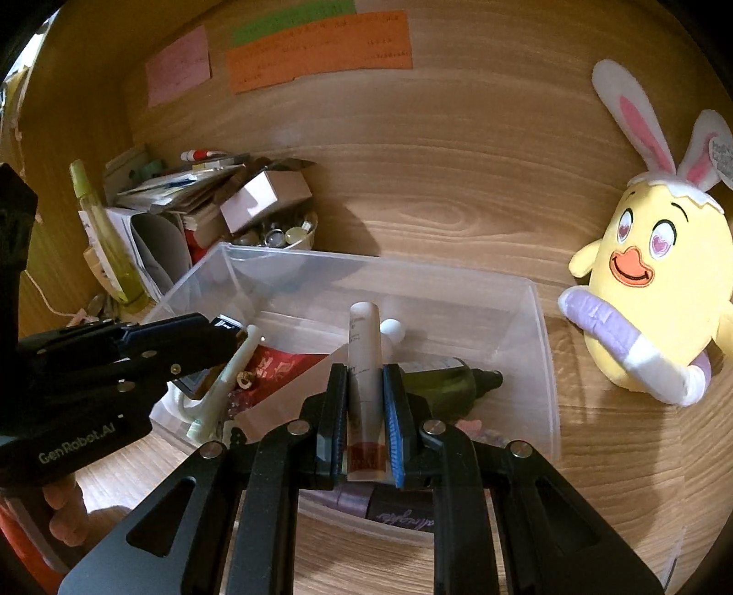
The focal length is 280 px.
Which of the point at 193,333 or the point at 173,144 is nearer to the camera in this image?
the point at 193,333

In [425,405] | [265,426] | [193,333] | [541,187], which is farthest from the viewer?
[541,187]

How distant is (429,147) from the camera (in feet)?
0.766

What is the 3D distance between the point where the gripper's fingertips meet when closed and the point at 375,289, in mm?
94

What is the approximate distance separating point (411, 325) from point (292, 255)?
110mm

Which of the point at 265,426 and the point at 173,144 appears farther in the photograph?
the point at 173,144

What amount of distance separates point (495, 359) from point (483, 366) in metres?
0.013

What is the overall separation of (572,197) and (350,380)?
0.876ft

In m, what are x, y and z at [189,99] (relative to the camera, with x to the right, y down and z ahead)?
(-0.231, -0.274, 0.251)

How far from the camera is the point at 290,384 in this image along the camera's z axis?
0.513 ft

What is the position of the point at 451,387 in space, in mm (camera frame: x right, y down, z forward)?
(51, 47, 149)

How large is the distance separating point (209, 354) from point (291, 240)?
17.2 cm

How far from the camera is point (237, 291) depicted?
25.7cm

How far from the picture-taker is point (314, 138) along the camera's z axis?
0.260 m

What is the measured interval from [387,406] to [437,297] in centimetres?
12.0

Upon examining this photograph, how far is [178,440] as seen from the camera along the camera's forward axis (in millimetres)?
100

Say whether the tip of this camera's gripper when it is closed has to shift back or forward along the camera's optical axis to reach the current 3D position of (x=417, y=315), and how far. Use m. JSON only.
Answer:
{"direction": "forward", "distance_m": 0.089}

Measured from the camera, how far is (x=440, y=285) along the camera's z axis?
19.2 cm

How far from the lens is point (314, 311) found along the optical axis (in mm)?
250

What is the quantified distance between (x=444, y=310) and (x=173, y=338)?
17.7 centimetres

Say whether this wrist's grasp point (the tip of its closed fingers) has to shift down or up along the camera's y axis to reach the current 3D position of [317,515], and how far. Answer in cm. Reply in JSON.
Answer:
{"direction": "down", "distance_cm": 4.1}

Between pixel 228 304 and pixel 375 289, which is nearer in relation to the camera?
pixel 375 289

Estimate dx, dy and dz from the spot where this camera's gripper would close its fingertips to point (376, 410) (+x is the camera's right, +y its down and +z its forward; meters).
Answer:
(0.005, 0.005, -0.025)

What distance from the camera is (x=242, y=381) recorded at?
19.4 cm

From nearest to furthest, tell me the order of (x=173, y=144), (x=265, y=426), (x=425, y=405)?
(x=425, y=405)
(x=265, y=426)
(x=173, y=144)

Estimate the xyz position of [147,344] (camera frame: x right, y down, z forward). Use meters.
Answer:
(-0.091, 0.017, 0.094)

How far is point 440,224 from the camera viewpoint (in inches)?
11.10
